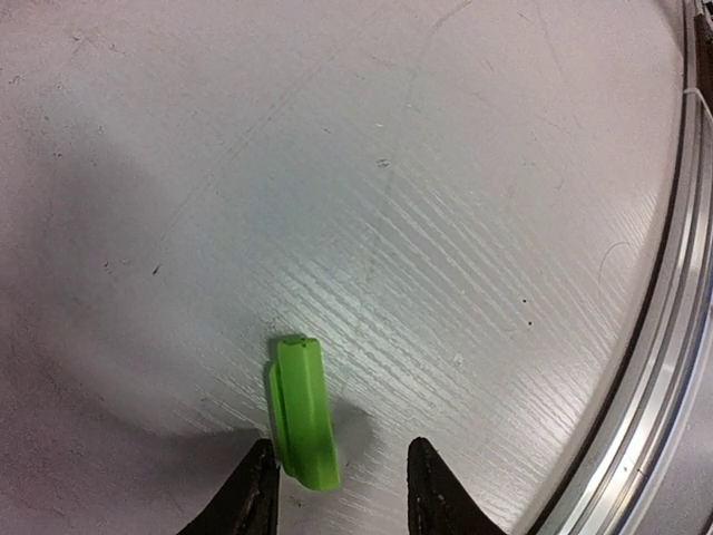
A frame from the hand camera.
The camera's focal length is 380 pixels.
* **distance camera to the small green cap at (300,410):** 92 mm
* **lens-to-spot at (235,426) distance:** 94 mm
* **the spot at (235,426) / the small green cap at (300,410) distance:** 20 mm
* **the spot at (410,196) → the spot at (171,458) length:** 105 mm
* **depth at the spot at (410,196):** 115 mm
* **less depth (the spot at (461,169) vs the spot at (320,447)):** the spot at (320,447)
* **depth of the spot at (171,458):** 87 mm
